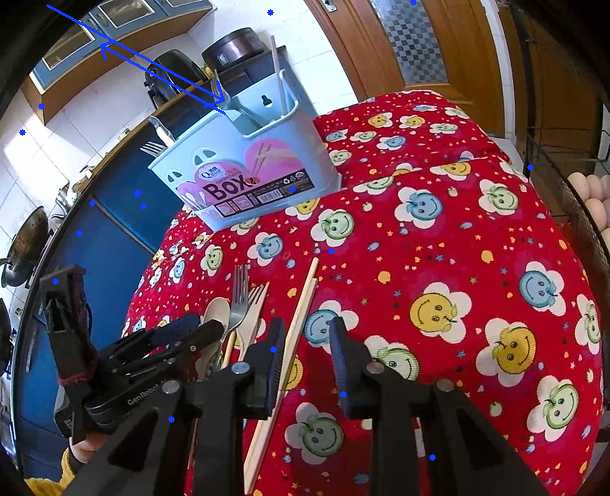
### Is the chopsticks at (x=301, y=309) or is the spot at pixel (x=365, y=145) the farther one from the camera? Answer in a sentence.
Comparing the chopsticks at (x=301, y=309) with the spot at pixel (x=365, y=145), the object at greater depth is the spot at pixel (x=365, y=145).

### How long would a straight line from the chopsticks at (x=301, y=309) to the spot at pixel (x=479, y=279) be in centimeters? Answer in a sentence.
As the crow flies, the chopsticks at (x=301, y=309) to the spot at pixel (x=479, y=279) is 12.6 centimeters.

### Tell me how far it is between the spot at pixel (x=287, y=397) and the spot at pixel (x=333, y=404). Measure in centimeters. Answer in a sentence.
The real-world distance between the spot at pixel (x=287, y=397) and the spot at pixel (x=333, y=404) is approximately 3.3 centimeters.

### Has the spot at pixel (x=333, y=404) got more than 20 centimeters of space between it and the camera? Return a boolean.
false

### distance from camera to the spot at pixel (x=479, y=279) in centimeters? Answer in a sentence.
The spot at pixel (x=479, y=279) lies at roughly 11.6 centimeters from the camera.

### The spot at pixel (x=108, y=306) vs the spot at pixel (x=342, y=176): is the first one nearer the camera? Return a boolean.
false

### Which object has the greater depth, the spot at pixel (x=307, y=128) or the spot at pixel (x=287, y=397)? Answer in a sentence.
Out of the spot at pixel (x=307, y=128) and the spot at pixel (x=287, y=397), the one further from the camera is the spot at pixel (x=307, y=128).

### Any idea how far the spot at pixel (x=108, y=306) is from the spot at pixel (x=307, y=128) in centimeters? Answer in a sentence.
The vector from the spot at pixel (x=108, y=306) to the spot at pixel (x=307, y=128) has a length of 70.0 centimeters.

